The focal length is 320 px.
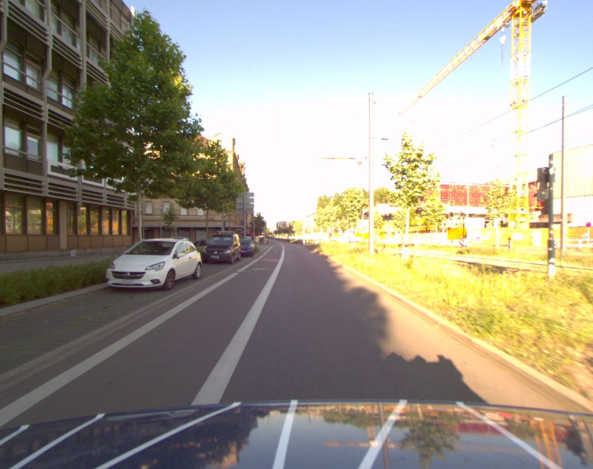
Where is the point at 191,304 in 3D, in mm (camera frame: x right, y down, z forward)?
(-2638, 1762, 8118)

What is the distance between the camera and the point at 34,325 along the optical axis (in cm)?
605

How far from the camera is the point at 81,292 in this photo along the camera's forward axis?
9052 millimetres

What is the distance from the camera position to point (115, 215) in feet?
84.1

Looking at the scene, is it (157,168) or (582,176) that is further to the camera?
(582,176)

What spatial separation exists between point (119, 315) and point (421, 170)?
1171 centimetres

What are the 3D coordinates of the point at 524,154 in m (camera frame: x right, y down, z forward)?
(42.58, -14.87, 60.53)

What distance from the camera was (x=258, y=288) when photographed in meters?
10.4

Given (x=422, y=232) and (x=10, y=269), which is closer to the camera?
(x=10, y=269)

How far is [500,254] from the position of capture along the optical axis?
23540 millimetres

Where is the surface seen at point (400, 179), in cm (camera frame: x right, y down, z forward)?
(438, -228, 1353)

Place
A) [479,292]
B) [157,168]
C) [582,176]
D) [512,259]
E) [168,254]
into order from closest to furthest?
1. [479,292]
2. [168,254]
3. [157,168]
4. [512,259]
5. [582,176]

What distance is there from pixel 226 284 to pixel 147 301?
3451 millimetres

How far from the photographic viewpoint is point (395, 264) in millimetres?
15372

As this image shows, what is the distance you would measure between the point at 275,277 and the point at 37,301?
7.65m

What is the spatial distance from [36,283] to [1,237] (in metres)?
12.2

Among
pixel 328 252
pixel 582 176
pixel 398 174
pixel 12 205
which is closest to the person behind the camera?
pixel 398 174

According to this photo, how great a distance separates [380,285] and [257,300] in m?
3.88

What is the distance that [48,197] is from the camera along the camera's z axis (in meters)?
17.5

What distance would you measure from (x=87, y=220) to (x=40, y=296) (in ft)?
77.5

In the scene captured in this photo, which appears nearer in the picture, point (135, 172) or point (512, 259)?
point (135, 172)

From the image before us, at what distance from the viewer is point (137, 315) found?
6.84 metres

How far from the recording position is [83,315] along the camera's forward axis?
6742 mm
